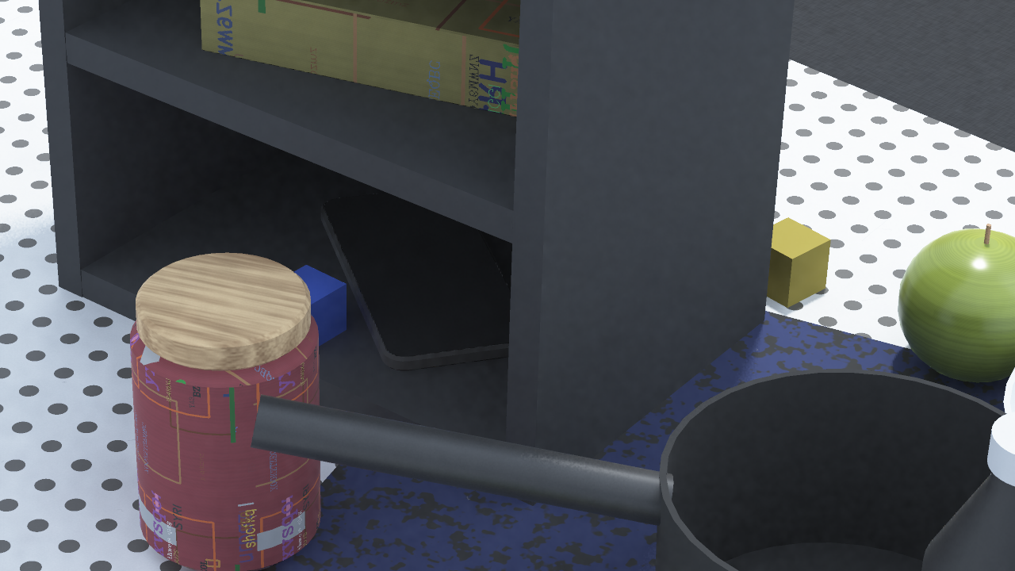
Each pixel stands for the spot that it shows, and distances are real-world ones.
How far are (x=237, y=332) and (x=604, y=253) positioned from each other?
0.595 feet

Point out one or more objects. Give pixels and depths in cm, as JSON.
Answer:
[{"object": "jar", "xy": [208, 408], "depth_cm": 113.6}]

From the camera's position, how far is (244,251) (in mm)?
1391

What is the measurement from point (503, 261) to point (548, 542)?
0.712ft

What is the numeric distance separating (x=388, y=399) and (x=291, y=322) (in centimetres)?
15.1

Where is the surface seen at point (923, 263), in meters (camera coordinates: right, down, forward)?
(0.204, -0.011, 1.315)

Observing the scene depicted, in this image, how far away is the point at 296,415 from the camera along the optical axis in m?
1.084

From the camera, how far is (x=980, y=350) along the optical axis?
1.298 meters

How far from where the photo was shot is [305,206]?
1.431m

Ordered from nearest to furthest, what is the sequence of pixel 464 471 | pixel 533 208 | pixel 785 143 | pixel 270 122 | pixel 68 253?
1. pixel 464 471
2. pixel 533 208
3. pixel 270 122
4. pixel 68 253
5. pixel 785 143

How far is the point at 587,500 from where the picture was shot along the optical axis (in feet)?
3.592

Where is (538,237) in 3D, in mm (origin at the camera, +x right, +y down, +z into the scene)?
(13, -21, 1165)

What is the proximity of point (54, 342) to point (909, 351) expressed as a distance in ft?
1.411

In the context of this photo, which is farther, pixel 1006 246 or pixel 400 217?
pixel 400 217

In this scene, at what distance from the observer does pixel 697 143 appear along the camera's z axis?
4.105ft

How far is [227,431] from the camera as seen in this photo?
114.2 centimetres

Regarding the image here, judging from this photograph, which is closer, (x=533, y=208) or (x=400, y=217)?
(x=533, y=208)

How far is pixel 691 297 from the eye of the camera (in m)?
1.301
